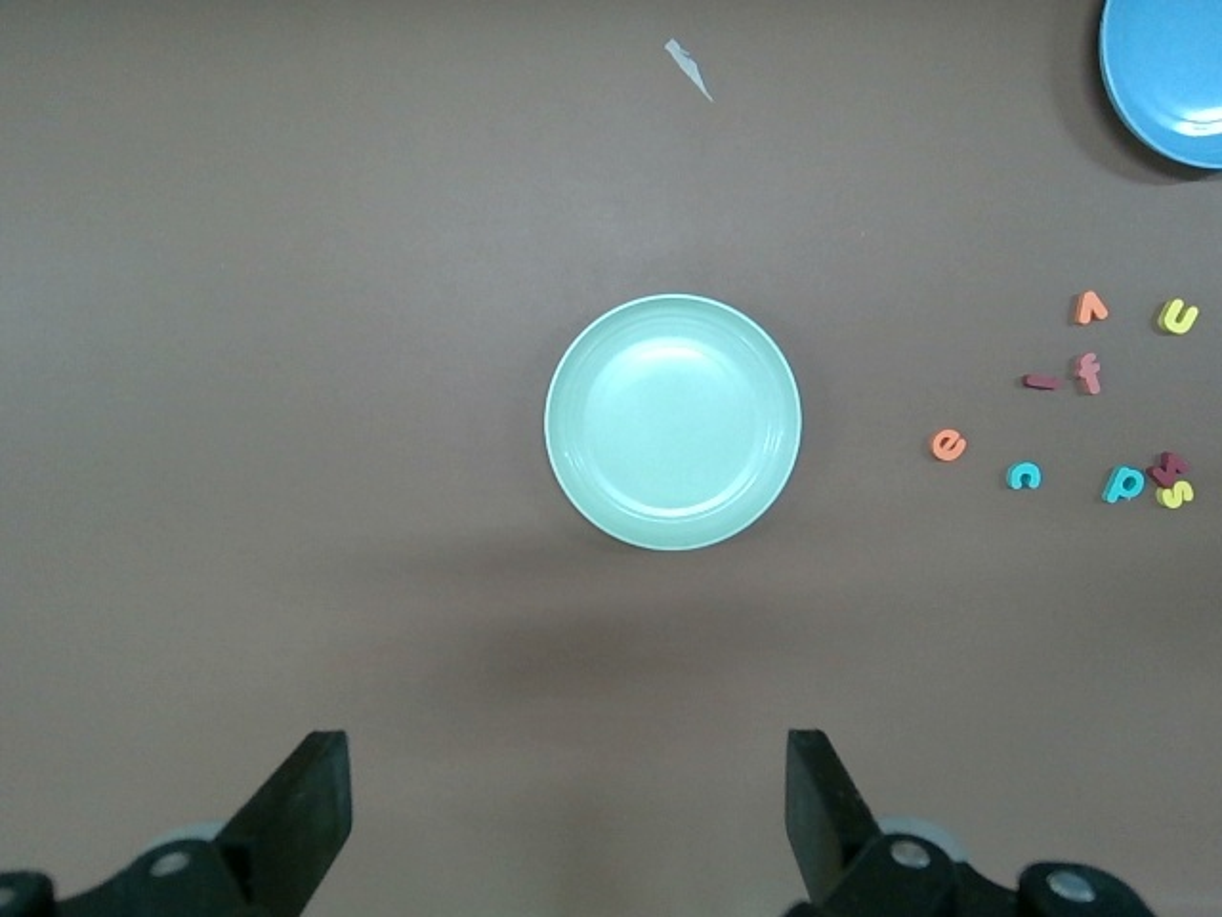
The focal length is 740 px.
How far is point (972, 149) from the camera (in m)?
0.57
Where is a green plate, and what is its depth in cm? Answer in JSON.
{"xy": [673, 421], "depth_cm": 59.0}
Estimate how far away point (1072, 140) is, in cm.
56.9
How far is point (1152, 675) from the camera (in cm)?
63.0
